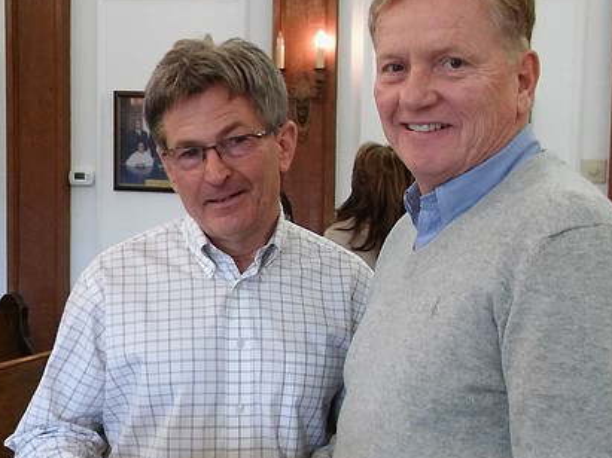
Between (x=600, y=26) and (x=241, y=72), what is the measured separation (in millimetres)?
3817

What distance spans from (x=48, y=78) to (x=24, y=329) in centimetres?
165

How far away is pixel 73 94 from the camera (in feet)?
17.2

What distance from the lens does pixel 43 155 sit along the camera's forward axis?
5.22 metres

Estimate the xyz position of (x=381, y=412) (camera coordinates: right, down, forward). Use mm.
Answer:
(94, 228, 1044)

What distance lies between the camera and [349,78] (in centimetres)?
494

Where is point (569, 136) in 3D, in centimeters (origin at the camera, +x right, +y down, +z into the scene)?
(147, -52, 476)

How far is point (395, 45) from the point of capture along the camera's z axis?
3.54ft

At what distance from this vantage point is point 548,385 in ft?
2.84

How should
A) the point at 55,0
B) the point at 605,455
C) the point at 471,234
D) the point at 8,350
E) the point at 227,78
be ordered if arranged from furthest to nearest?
1. the point at 55,0
2. the point at 8,350
3. the point at 227,78
4. the point at 471,234
5. the point at 605,455

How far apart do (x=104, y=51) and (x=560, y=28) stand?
2.67m

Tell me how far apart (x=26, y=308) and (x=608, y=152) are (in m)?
3.27

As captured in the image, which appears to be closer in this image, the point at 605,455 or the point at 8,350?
the point at 605,455

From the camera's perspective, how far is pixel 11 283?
17.3 feet

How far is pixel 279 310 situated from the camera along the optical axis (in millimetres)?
1483

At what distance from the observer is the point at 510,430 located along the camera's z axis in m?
0.94

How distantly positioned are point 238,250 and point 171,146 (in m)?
0.22

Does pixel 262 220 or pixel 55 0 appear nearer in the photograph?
pixel 262 220

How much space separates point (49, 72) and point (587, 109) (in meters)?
3.17

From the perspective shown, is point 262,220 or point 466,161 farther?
point 262,220

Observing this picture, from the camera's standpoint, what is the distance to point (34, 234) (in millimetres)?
5232

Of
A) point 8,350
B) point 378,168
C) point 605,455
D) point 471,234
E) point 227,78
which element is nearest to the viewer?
point 605,455

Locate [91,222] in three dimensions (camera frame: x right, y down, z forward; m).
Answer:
(-1.32, -0.04, 5.24)
